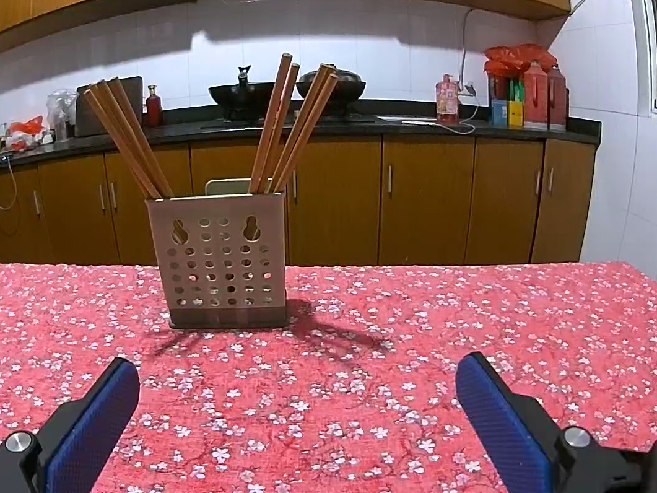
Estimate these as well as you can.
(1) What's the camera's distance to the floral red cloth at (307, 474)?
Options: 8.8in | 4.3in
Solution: 8.8in
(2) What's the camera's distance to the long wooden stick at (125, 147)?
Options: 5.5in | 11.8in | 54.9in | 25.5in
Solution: 11.8in
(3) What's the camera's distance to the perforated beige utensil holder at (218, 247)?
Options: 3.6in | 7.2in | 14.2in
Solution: 14.2in
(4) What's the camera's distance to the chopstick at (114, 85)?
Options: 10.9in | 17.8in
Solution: 10.9in
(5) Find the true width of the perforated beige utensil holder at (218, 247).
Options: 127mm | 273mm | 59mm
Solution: 127mm
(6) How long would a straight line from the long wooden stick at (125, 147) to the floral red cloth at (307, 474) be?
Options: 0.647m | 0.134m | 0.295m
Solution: 0.295m
